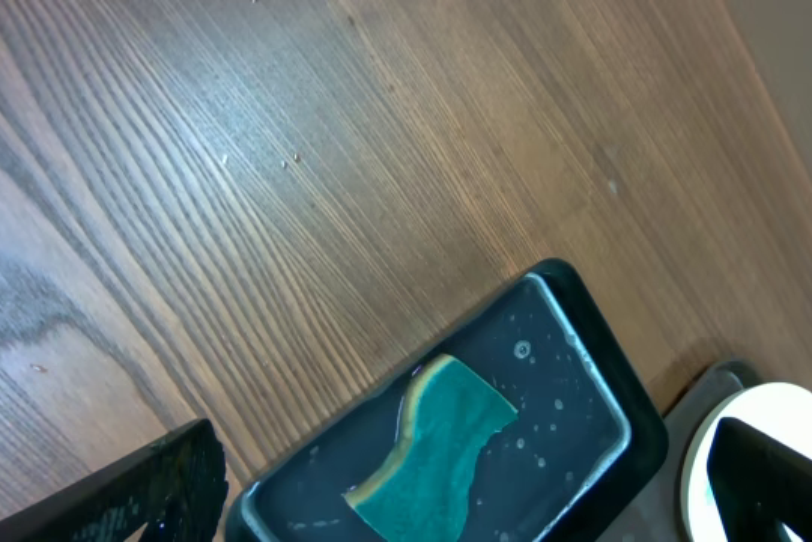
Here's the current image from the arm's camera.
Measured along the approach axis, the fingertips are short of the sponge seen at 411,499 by 148 mm.
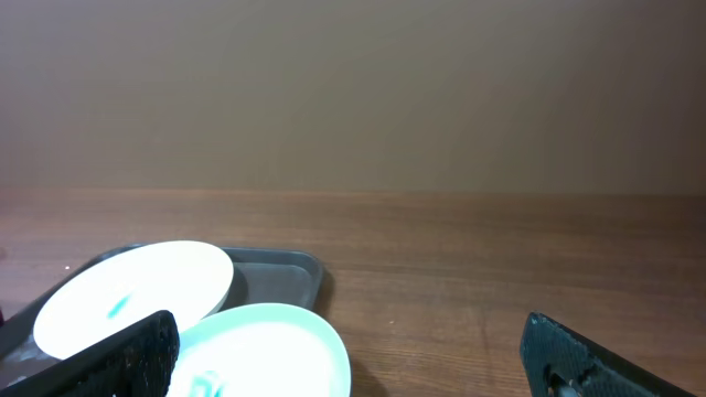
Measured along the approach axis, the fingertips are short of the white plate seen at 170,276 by 267 mm.
